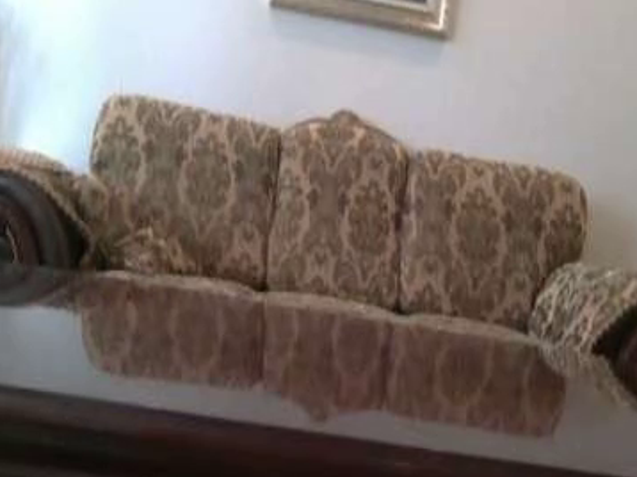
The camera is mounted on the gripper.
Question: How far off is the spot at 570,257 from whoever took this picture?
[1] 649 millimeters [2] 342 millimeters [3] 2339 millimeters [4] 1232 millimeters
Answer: [3]

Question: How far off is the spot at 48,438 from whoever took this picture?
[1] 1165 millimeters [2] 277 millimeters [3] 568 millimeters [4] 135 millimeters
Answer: [3]

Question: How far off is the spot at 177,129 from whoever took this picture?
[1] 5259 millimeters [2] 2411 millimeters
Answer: [2]

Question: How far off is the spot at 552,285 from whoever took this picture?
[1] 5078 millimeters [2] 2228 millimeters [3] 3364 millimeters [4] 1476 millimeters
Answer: [2]

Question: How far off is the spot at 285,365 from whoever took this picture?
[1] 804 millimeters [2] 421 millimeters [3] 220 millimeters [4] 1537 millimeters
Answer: [1]

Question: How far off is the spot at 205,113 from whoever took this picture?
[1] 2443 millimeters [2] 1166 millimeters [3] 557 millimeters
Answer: [1]

